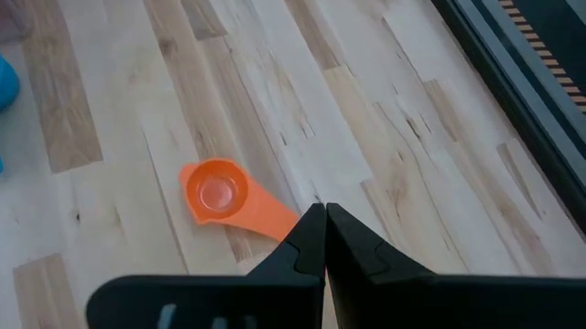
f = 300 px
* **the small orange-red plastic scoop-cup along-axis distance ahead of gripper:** 0.169 meters.
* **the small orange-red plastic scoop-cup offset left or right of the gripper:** 0.079 meters to the left.
